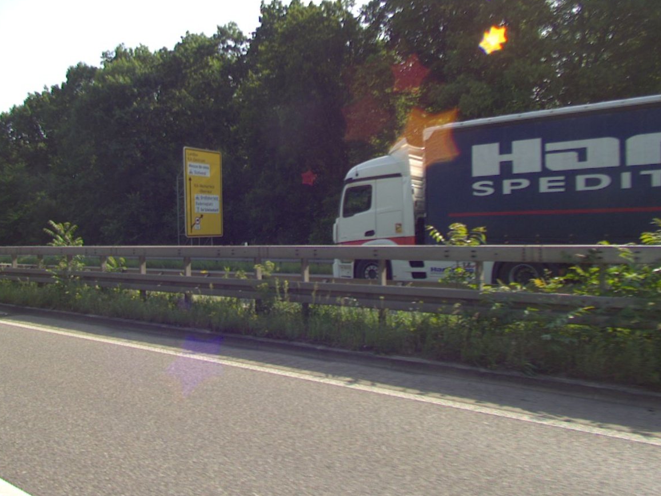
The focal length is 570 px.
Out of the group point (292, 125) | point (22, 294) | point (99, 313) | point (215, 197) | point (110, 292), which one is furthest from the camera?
point (292, 125)

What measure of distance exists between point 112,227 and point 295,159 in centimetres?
2687

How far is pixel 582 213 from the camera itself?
12.7 meters

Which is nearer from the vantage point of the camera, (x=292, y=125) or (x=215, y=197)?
(x=215, y=197)

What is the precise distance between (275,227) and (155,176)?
22.2 m

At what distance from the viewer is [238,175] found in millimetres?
48374

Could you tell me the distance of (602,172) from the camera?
12.6 m

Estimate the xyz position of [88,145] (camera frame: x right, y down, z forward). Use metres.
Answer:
(-28.23, -11.69, 63.10)

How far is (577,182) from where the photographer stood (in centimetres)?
1275

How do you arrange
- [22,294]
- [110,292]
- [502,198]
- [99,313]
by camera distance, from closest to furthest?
[99,313]
[110,292]
[22,294]
[502,198]

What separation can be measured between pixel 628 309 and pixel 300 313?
369 cm

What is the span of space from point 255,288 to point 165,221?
54649 mm

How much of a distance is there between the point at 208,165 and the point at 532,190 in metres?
21.3

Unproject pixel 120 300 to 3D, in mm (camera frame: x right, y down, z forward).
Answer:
(-3956, 964, 10344)

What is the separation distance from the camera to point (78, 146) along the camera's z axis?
2402 inches

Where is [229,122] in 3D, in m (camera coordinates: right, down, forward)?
(-11.24, -13.45, 61.89)

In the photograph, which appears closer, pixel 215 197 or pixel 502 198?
pixel 502 198

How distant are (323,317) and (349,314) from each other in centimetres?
64

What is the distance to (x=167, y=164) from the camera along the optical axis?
60200 millimetres

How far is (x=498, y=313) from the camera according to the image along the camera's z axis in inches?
275

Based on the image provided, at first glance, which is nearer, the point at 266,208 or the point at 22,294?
the point at 22,294

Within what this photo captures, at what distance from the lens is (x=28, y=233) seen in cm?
7332

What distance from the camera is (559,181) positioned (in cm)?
1300
